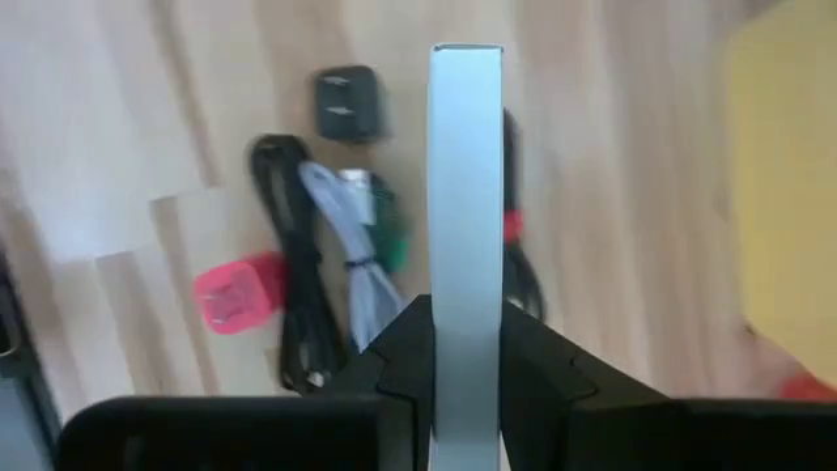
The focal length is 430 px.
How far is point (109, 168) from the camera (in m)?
0.246
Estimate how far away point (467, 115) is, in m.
0.083
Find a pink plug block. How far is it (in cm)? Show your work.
Pixel: (239, 293)
Edges: (201, 308), (282, 281)
Size in the image = √((282 − 201)² + (308 − 281)²) = 85 px
Physical size ≈ 4.2 cm
Distance from the camera = focal length × physical size ÷ size in the image = 430 × 4.2 ÷ 85 = 21.2 cm
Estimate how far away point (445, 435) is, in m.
0.088
